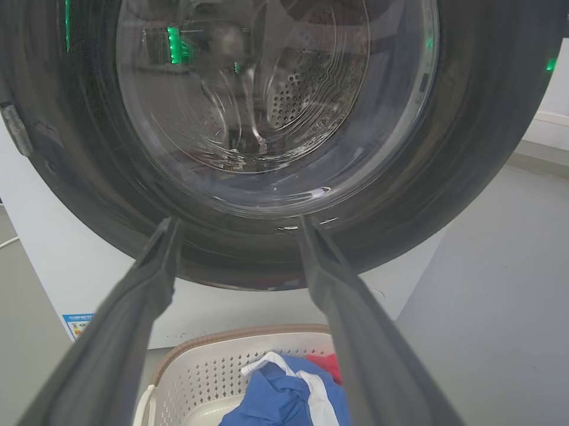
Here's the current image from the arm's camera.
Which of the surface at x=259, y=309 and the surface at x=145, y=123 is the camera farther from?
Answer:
The surface at x=259, y=309
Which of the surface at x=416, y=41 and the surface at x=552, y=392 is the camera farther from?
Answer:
The surface at x=552, y=392
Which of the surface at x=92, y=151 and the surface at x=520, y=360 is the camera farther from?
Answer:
The surface at x=520, y=360
